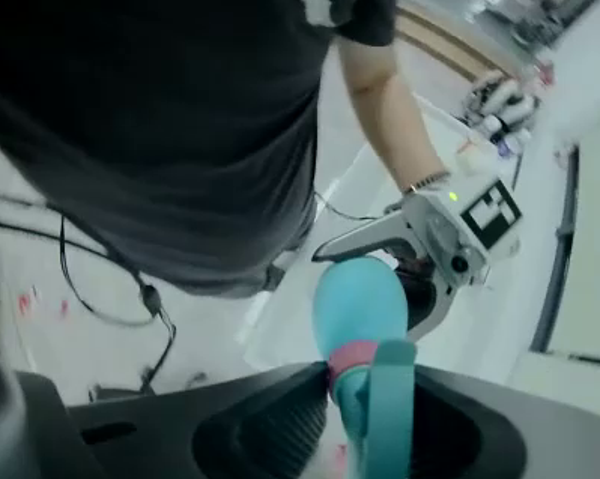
Estimate how far from the lens the spot at (417, 71) is. I need it in feet. about 5.6 ft
camera to the spot at (420, 308) distance pls
I need it in feet. about 0.7 ft
Can you tell how far the spot at (531, 83) is from the camera? I need it in feet. about 4.1 ft
Please tell me the depth of the spot at (411, 140) as seen from the camera. I need it in feet. about 0.9 ft
